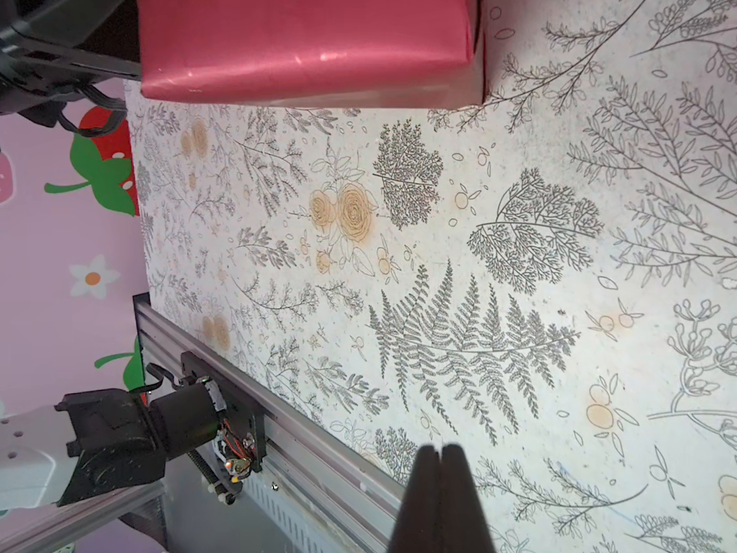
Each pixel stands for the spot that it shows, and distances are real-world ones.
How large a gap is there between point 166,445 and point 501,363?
0.391 m

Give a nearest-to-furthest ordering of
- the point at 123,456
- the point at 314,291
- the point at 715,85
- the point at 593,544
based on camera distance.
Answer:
the point at 715,85
the point at 593,544
the point at 314,291
the point at 123,456

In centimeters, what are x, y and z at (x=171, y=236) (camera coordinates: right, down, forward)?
(-24.8, -5.3, 61.9)

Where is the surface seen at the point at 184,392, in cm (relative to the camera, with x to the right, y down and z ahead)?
(-19.3, 11.3, 53.6)

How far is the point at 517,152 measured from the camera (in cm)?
20.4

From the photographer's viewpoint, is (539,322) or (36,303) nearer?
(539,322)

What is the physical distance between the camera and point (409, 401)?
30.9 centimetres

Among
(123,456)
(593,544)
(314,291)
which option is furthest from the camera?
(123,456)

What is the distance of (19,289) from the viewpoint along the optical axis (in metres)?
0.709

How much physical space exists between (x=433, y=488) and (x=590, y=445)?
0.164 metres

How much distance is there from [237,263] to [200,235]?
91 millimetres

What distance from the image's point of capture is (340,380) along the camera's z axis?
0.372m

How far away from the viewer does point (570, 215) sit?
190 mm

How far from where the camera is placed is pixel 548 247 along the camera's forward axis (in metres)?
0.203

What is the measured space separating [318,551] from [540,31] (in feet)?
1.472

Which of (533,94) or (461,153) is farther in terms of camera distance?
(461,153)

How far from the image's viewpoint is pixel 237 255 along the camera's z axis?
47.5 centimetres

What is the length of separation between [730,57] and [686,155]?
0.035 m

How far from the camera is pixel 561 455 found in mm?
223

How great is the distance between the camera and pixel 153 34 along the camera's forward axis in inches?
7.46

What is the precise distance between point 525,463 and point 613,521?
0.161ft

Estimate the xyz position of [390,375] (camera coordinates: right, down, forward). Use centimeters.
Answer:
(1.8, 6.4, 32.1)

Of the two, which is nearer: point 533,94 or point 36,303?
point 533,94
